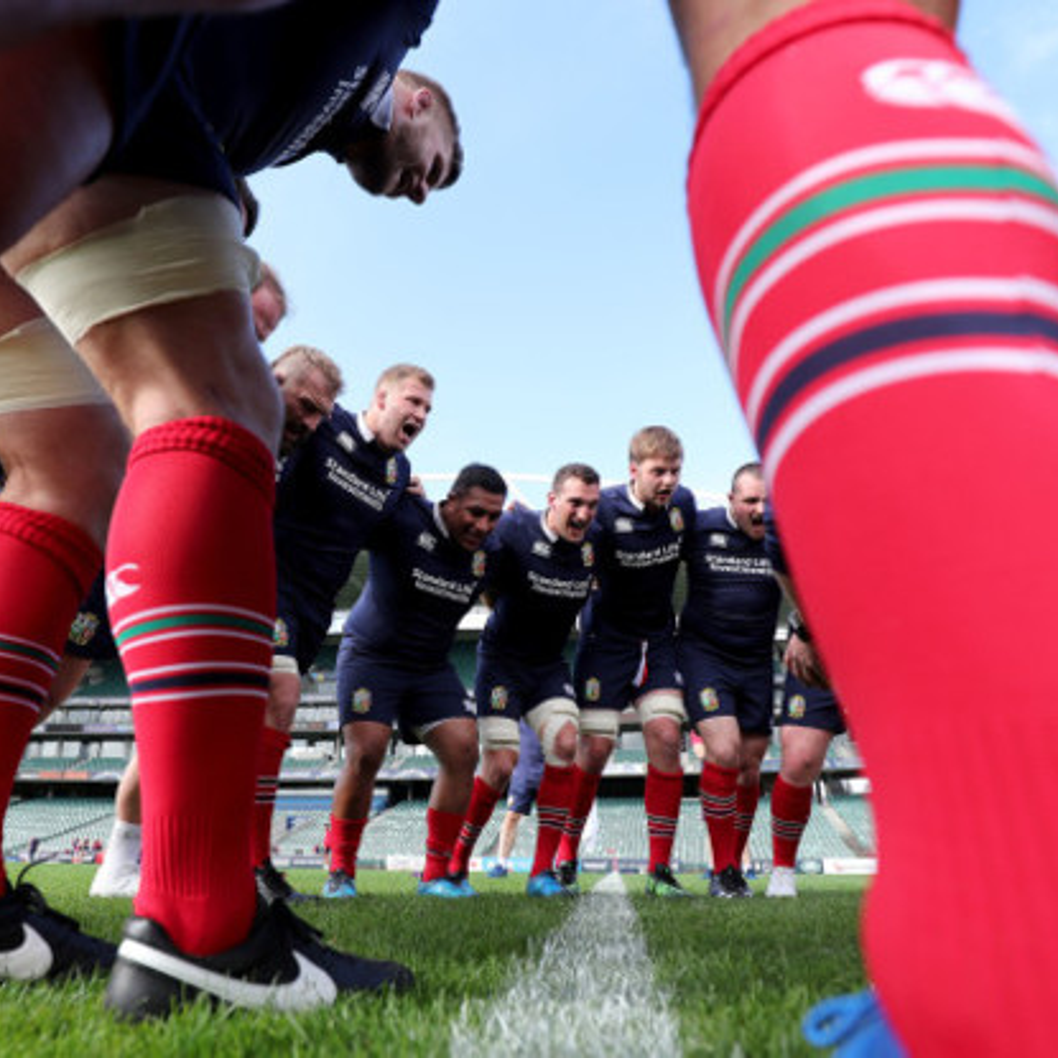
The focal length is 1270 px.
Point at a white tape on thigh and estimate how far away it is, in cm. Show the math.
Pixel: (144, 263)
Edges: (34, 297), (243, 233)
Apparent size = √((243 - 34)² + (297 - 233)²) = 219 px
Physical size ≈ 20.0 cm
Distance = focal length · physical size / apparent size = 1270 · 20.0 / 219 = 116.0 cm
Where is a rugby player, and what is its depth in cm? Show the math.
Pixel: (327, 554)
Edges: (266, 891), (393, 365)
Apparent size = √((393 - 266)² + (891 - 365)²) = 541 px
Physical size ≈ 153.9 cm
Distance = focal length · physical size / apparent size = 1270 · 153.9 / 541 = 361.3 cm
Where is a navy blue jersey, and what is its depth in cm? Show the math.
Pixel: (332, 506)
Edges: (297, 595), (358, 419)
Apparent size = √((358 - 297)² + (595 - 419)²) = 186 px
Physical size ≈ 52.9 cm
Distance = focal length · physical size / apparent size = 1270 · 52.9 / 186 = 361.2 cm
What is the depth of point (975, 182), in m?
0.619
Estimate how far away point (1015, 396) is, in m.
0.591
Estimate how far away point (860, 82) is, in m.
0.636
